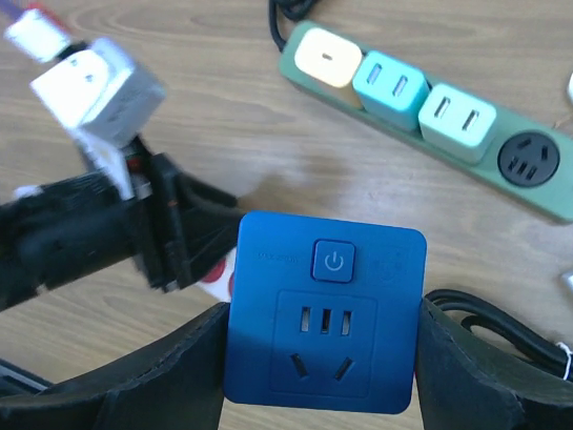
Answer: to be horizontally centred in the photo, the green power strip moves left.
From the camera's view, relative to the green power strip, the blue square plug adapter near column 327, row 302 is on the left.
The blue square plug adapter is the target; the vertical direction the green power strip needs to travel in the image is down.
